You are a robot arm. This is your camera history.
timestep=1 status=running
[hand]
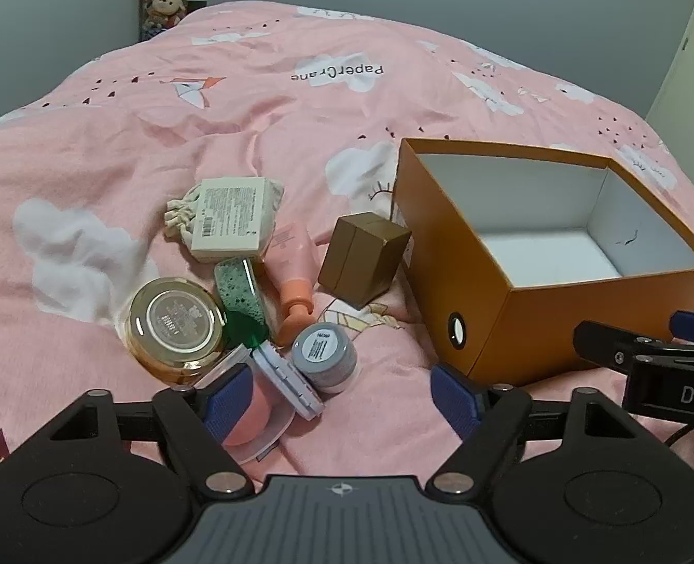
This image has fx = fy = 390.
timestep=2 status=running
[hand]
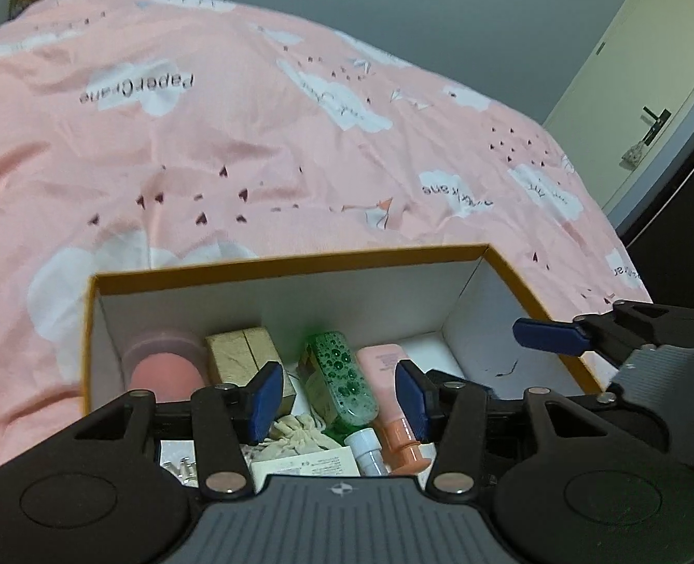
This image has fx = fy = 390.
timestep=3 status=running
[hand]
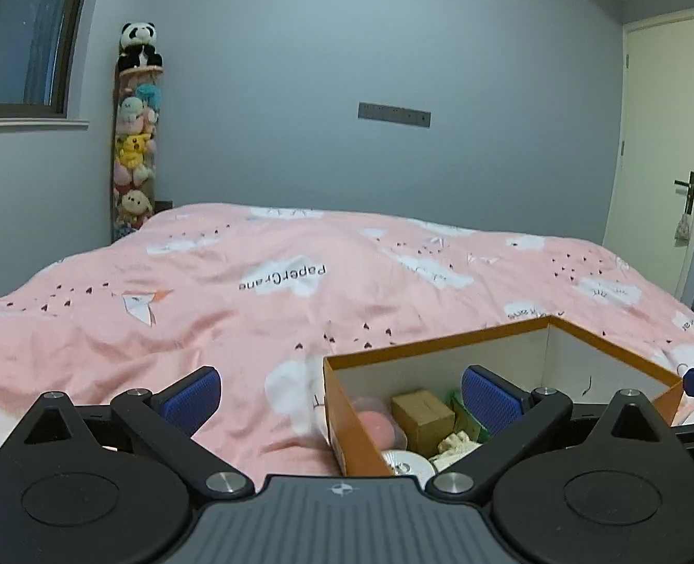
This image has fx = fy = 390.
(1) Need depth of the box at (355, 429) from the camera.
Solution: 0.27 meters
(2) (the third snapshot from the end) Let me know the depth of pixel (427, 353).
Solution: 0.30 meters
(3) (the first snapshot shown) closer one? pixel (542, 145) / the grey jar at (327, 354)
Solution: the grey jar at (327, 354)
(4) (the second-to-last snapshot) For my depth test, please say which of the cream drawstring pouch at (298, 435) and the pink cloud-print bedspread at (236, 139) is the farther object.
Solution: the pink cloud-print bedspread
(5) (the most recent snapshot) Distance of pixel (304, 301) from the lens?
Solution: 0.68 meters
